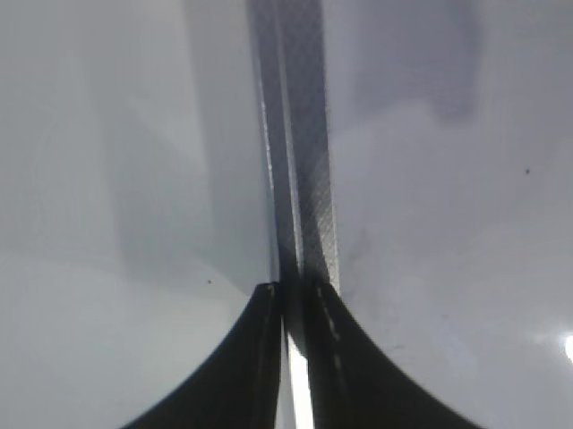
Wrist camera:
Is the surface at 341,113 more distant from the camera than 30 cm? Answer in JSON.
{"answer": false}
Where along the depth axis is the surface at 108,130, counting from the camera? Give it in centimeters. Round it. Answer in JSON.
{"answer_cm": 10}
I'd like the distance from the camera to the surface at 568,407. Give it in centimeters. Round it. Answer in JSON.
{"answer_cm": 14}
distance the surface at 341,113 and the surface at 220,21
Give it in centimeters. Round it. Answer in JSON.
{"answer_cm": 3}
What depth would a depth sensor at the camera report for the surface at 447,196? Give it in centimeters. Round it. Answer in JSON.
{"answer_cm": 11}
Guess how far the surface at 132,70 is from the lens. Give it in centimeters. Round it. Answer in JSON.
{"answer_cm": 10}
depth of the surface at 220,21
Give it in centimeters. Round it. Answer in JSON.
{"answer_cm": 10}
